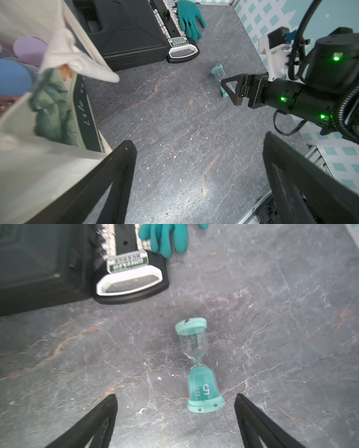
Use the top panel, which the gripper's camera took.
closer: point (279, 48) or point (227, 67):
Point (279, 48)
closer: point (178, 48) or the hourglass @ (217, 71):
Point (178, 48)
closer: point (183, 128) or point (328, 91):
Point (328, 91)
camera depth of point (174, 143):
0.36 m
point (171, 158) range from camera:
0.34 m
